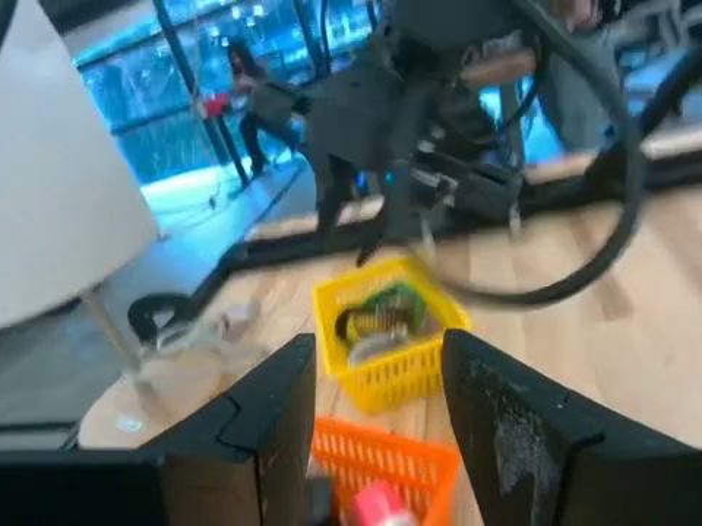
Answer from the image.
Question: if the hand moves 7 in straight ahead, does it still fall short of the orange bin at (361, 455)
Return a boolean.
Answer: False

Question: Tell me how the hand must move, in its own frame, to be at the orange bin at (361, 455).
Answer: Right by 0.1 in, down by 6.2 in and forward by 5.7 in

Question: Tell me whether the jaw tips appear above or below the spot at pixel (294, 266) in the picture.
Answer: Below

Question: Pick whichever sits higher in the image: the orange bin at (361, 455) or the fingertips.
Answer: The fingertips

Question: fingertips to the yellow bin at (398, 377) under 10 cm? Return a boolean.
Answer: False

